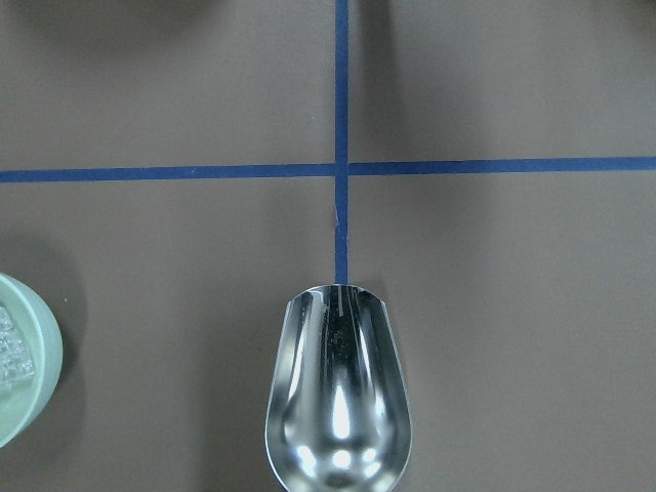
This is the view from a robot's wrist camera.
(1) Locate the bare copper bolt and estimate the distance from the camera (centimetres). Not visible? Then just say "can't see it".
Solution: can't see it
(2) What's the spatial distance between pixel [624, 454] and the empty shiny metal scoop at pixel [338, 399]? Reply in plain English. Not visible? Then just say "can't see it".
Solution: Roughly 21 centimeters in a straight line.
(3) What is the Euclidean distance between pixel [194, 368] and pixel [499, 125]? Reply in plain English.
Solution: They're about 30 centimeters apart.
